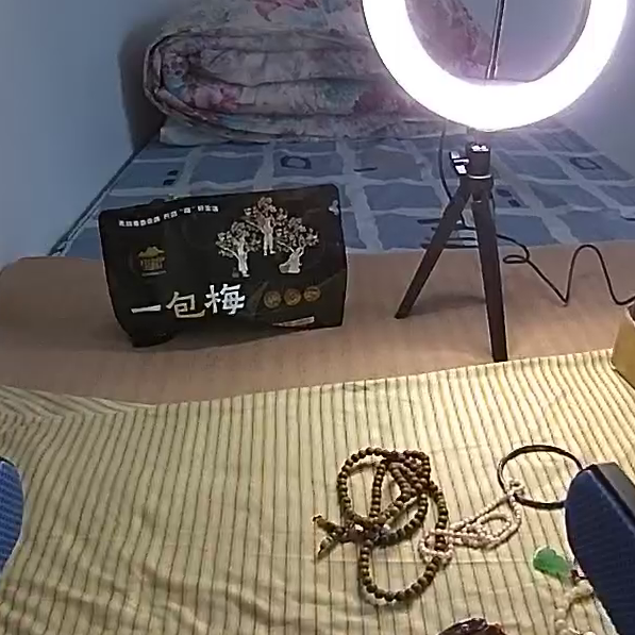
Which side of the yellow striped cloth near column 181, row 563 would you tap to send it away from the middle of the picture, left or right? right
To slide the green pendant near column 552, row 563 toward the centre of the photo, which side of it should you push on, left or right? right
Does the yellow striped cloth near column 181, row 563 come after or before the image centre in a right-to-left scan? after
